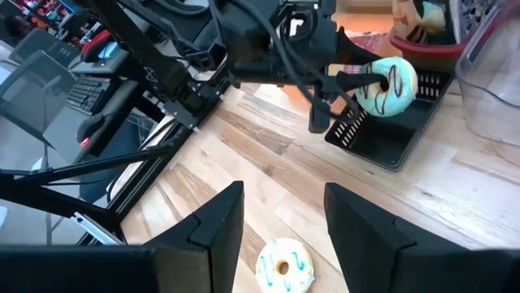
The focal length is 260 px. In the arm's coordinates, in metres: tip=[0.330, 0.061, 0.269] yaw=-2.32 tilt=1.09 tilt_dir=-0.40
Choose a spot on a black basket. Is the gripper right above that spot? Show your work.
Black basket: at (379, 139)
Going straight down, the gripper lands at: (405, 285)
Error right in the image ≈ 0.023 m (measured in the arm's xy plane; from this camera angle, the point appears left of the landing spot)
Error up in the image ≈ 0.199 m
Image right, in the arm's axes = (cos(yaw), sin(yaw)) = (cos(-2.32), sin(-2.32)) = (-0.681, -0.732)
Image up, in the arm's axes = (-sin(yaw), cos(yaw)) = (0.732, -0.681)
Move = error right × image right + error up × image up = 0.023 × (-0.681, -0.732) + 0.199 × (0.732, -0.681) = (0.130, -0.152) m
New position = tip + move = (0.330, 0.061) + (0.130, -0.152) = (0.460, -0.091) m
Distance to move = √(0.130² + (-0.152)²) = 0.200 m
Lined up (within 0.02 m)? 0.200 ≥ 0.02, so no
